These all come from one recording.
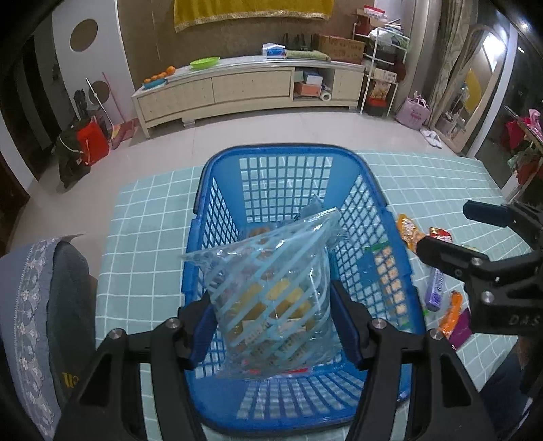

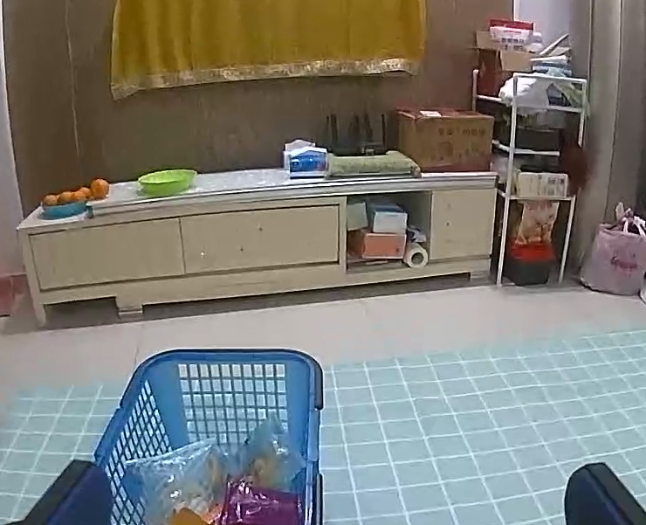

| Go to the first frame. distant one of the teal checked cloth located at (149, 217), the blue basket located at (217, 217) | The teal checked cloth. |
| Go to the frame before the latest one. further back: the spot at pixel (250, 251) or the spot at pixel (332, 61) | The spot at pixel (332, 61). |
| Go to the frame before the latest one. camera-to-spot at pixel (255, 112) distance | 136.2 cm. |
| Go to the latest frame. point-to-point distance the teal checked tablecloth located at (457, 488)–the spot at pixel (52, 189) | 193.9 cm. |
